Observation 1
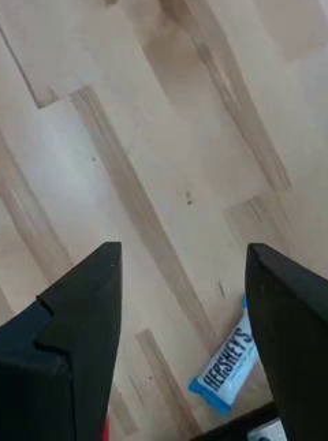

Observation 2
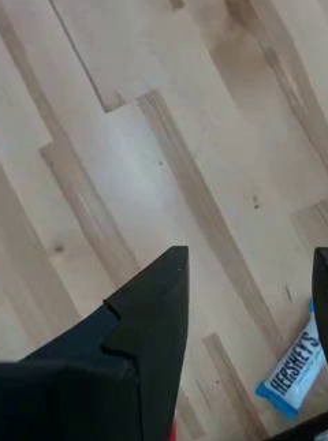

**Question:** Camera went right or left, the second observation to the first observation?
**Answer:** Right

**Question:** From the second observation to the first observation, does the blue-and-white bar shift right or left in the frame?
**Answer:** Left

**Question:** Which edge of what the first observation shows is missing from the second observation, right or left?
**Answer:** Right

